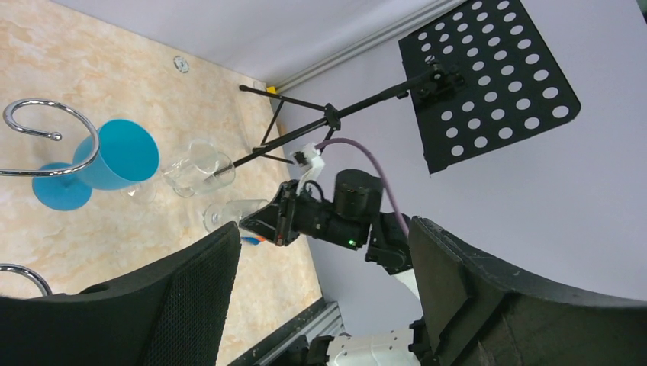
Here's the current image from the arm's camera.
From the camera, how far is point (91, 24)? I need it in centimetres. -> Approximately 60.2 cm.
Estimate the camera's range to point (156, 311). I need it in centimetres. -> Approximately 7.3 cm.
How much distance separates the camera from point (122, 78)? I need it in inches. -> Approximately 24.7 in.
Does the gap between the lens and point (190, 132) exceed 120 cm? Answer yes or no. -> No.
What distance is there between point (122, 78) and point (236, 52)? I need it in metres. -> Approximately 0.316 m.
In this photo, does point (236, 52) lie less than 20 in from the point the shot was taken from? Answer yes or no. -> No.
